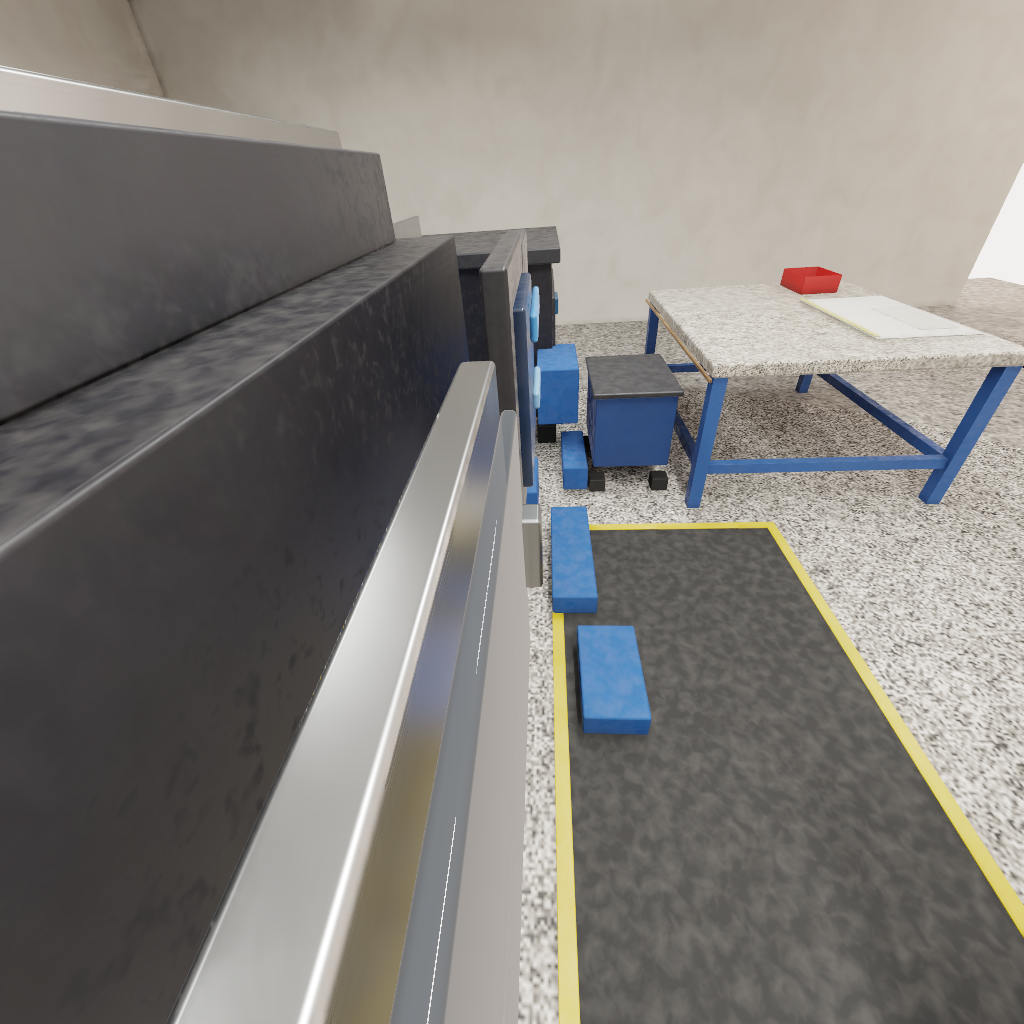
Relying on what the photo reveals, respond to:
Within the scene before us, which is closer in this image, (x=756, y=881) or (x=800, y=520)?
(x=756, y=881)

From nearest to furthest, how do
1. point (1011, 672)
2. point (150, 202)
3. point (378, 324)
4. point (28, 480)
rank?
point (28, 480) < point (150, 202) < point (378, 324) < point (1011, 672)

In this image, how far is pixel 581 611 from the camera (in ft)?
6.70

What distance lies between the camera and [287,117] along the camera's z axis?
4.87m

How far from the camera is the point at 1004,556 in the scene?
2.19m

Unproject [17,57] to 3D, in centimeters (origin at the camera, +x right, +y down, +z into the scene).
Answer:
(-379.4, -348.7, 348.5)

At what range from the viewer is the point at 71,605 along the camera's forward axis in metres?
0.35

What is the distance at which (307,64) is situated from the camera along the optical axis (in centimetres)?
461.2

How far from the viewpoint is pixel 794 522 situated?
2494 millimetres

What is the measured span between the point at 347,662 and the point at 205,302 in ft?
2.43

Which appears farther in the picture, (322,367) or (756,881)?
(756,881)

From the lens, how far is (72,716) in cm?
35.1

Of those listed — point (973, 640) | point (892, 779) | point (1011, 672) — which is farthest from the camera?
point (973, 640)

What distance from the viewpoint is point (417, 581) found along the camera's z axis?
1.298 ft

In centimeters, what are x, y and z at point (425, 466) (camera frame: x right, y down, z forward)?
(-10.6, -5.6, 55.5)

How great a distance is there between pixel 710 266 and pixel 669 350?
150.6 cm

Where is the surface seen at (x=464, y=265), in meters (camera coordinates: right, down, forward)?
(-0.279, -1.448, 2.668)

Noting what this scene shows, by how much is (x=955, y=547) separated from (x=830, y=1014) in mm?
2143

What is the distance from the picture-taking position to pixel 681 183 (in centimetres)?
501.1

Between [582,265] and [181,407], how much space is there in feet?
19.53

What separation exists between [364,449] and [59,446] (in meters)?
0.50

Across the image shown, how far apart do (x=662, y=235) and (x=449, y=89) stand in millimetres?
2721
